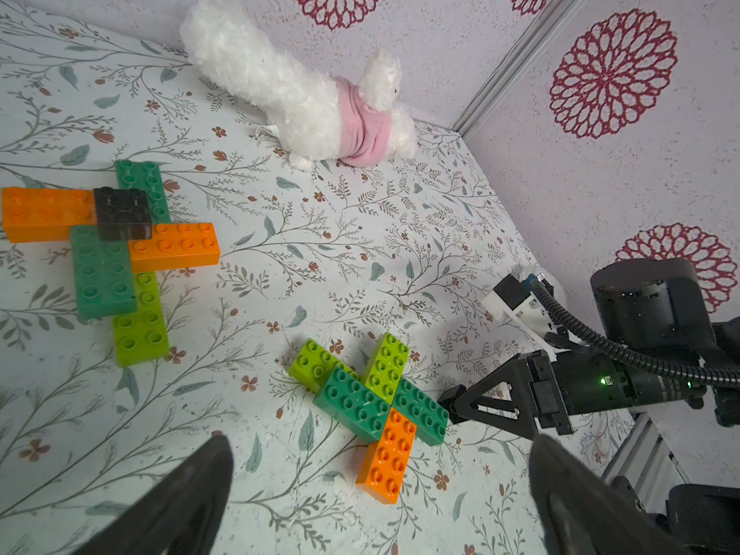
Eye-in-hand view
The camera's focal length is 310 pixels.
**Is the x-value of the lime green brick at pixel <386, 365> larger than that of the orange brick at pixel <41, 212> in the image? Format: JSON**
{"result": "yes"}

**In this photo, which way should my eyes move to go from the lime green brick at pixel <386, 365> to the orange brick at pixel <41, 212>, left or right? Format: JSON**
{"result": "left"}

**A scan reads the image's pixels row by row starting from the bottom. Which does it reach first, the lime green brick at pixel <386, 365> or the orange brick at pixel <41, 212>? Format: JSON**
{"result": "the lime green brick"}

